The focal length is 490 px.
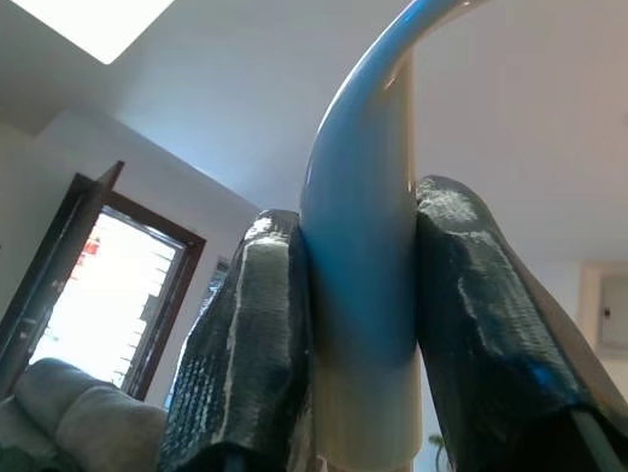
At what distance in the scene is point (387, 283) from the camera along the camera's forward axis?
8.2 centimetres

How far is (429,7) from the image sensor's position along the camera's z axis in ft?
0.227

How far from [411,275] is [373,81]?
0.109 feet

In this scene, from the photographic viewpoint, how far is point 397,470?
0.315ft

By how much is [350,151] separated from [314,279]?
2.2cm

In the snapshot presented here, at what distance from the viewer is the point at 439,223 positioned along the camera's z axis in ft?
0.240

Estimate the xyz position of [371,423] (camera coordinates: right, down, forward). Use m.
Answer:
(0.011, 0.035, 0.090)

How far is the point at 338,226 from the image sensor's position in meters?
0.077

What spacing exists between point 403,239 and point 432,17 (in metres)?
0.034

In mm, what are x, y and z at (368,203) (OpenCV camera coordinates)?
(8, -5, 77)

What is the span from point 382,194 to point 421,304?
0.064 feet

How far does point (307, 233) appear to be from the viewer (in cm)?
7.8

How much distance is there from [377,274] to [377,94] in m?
0.029

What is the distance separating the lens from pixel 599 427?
78 mm

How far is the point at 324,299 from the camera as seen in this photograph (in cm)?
8.3

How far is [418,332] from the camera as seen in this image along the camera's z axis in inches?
3.16

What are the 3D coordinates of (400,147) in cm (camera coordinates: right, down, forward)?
(1.4, -1.4, 7.7)
